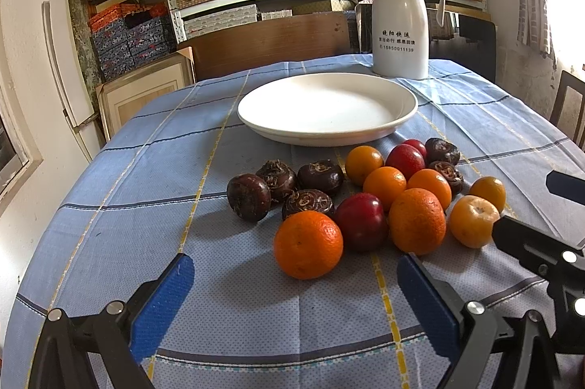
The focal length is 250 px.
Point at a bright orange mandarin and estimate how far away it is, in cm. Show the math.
Position in the image: (308, 242)
Edge pixels: (275, 257), (340, 231)
Apparent span = √((340 - 275)² + (257 - 231)²) = 70 px
Physical span ≈ 4.4 cm
Distance from the camera = focal length × physical span / apparent span = 250 × 4.4 / 70 = 15.7 cm
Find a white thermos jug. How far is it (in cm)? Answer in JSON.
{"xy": [400, 21], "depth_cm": 40.8}
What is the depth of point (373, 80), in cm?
39.3
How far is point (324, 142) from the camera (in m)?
0.26
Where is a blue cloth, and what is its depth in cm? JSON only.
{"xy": [333, 353], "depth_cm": 11.8}
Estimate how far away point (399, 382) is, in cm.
9.6
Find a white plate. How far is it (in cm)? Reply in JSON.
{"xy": [319, 110], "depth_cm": 36.3}
